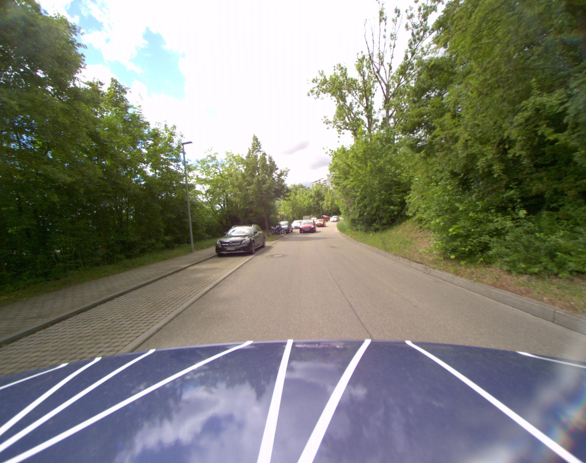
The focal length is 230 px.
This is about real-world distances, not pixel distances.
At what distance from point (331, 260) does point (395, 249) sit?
2.80 meters

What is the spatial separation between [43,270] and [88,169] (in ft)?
11.4

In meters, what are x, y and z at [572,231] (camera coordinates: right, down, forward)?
(4.95, -0.01, 4.12)

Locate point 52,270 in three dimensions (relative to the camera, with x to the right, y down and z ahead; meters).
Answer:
(-8.13, 1.30, 7.72)

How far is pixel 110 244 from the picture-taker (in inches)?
392

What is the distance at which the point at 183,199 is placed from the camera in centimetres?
1509

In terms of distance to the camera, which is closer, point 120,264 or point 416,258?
point 416,258

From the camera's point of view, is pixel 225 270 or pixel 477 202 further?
pixel 225 270

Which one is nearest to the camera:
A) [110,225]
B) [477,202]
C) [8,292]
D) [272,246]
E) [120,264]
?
[477,202]

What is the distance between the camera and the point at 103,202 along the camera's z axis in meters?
8.60

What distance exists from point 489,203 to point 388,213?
8375 millimetres

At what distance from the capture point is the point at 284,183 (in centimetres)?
2019

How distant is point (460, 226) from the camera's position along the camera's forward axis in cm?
607

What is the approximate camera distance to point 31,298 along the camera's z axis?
18.3 ft

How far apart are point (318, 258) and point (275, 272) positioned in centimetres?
314

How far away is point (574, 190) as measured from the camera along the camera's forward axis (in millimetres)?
3966

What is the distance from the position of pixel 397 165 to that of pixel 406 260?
7354mm

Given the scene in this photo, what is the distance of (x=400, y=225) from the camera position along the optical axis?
1353 centimetres

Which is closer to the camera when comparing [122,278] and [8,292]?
[8,292]

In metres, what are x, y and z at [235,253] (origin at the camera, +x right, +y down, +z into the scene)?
(-2.67, 1.02, 10.69)

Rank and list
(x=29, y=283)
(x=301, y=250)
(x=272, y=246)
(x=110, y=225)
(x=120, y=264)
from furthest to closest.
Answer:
(x=272, y=246)
(x=301, y=250)
(x=120, y=264)
(x=110, y=225)
(x=29, y=283)

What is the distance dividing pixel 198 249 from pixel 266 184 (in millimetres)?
8207

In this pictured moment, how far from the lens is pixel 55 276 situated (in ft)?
23.6
